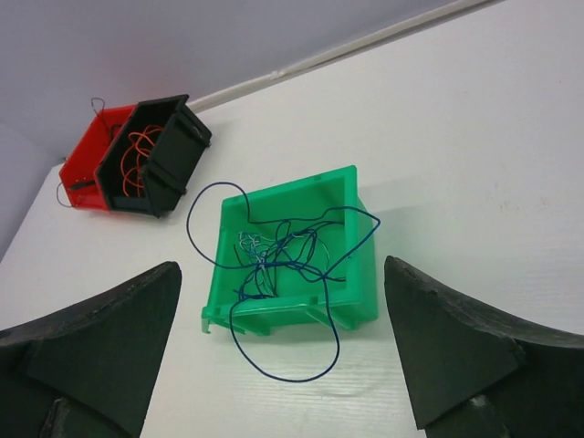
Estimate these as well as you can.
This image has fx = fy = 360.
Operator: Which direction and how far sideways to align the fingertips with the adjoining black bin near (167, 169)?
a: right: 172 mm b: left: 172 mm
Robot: b
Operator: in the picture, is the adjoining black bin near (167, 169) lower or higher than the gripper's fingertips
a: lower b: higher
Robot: b
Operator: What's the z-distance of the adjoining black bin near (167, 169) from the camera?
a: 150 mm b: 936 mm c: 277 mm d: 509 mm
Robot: d
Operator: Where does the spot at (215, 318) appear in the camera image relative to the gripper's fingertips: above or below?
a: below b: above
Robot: a
